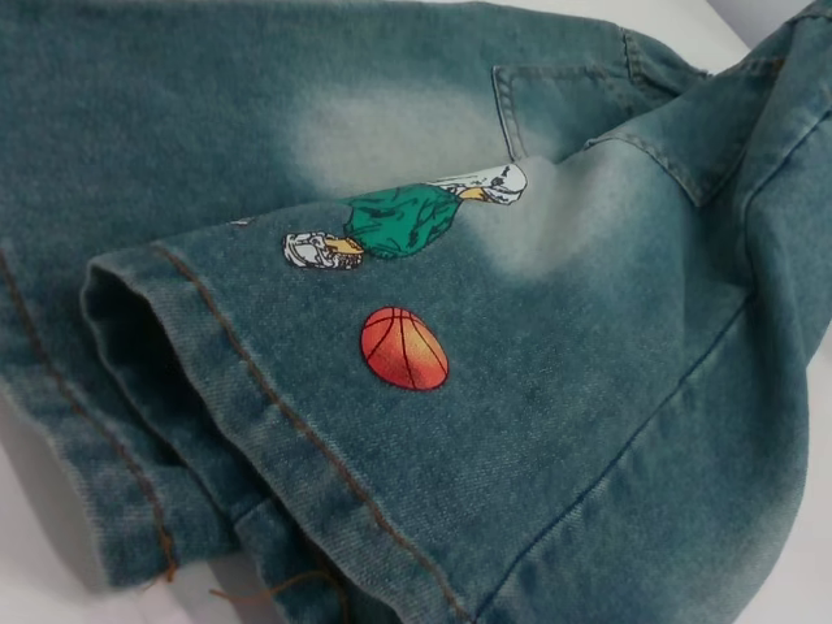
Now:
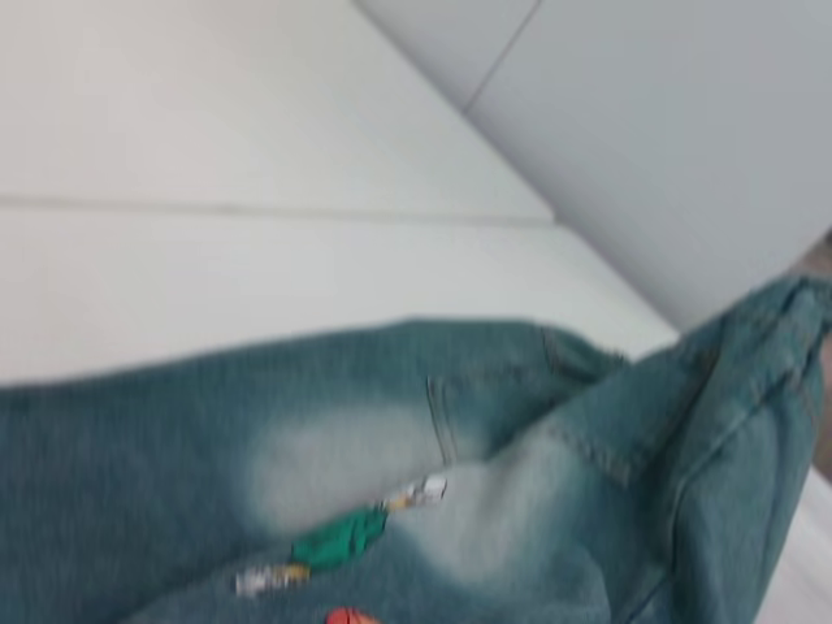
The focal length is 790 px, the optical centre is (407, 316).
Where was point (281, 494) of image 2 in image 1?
[329, 156]
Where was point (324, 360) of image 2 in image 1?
[376, 29]
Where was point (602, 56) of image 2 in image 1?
out of view
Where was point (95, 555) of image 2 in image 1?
[124, 180]
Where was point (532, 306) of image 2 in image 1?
[610, 19]
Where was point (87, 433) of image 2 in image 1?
[109, 58]
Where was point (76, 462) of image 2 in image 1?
[97, 84]
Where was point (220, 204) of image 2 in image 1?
out of view
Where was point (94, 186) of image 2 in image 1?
out of view
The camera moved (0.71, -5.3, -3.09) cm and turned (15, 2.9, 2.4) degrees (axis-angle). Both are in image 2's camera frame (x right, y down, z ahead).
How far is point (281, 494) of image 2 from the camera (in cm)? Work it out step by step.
Same point in image 1: (329, 156)
Lens distortion: small
Corrected for the turn = (329, 156) rotated by (-15, -2.9, -2.4) degrees = (288, 369)
Shift in y = 369 − 494 = -125 px
Pixels from centre = 369 − 316 = 53 px
Depth = (focal length × move down − pixels from centre × move ahead) ÷ shift = (790 × (-5.3) − 53 × (-3.09)) ÷ (-125) = (-4187 − (-163.77)) ÷ (-125) = -4023.23 ÷ (-125) = 32.2 cm
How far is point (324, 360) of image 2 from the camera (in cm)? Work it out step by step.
Same point in image 1: (376, 29)
Lens distortion: small
Corrected for the turn = (376, 29) rotated by (-15, -2.9, -2.4) degrees = (331, 249)
Shift in y = 249 − 360 = -111 px
Pixels from centre = 249 − 316 = -67 px
Depth = (focal length × move down − pixels from centre × move ahead) ÷ shift = (790 × (-5.3) − (-67) × (-3.09)) ÷ (-111) = (-4187 − 207.03) ÷ (-111) = -4394.03 ÷ (-111) = 39.6 cm
